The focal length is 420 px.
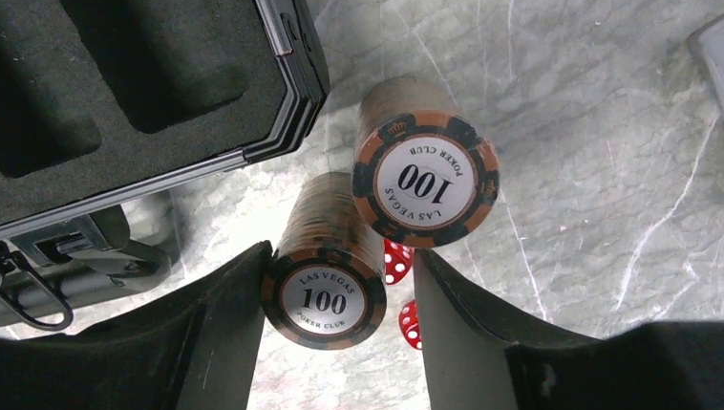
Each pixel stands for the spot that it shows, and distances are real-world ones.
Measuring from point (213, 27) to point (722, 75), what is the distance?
6.92 inches

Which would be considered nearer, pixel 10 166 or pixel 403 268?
pixel 10 166

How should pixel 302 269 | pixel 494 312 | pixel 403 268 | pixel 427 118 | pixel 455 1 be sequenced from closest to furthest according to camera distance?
pixel 494 312, pixel 427 118, pixel 302 269, pixel 455 1, pixel 403 268

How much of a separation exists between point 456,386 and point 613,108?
137mm

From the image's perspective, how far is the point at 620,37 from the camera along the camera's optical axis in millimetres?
155

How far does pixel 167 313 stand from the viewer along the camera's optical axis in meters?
0.081

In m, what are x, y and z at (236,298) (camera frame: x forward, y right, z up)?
(0.106, -0.032, -0.024)

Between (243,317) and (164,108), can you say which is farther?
(164,108)

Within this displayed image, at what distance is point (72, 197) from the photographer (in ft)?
0.446

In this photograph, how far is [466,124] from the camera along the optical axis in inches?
4.13

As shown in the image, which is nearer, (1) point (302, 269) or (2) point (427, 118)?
(2) point (427, 118)

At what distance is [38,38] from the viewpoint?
0.444 feet

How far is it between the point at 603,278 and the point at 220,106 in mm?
186

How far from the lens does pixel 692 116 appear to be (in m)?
0.165

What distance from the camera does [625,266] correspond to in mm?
195

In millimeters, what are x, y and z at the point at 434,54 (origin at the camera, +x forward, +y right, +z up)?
(161, 28, 59)

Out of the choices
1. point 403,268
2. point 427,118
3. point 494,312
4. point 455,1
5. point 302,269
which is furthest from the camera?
point 403,268

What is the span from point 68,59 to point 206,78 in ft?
0.129

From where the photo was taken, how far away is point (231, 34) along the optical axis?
0.115 metres

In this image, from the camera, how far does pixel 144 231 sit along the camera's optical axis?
0.664ft

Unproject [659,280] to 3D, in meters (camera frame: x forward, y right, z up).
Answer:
(0.196, 0.141, -0.036)

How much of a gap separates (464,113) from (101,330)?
145 mm

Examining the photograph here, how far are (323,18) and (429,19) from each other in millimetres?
41
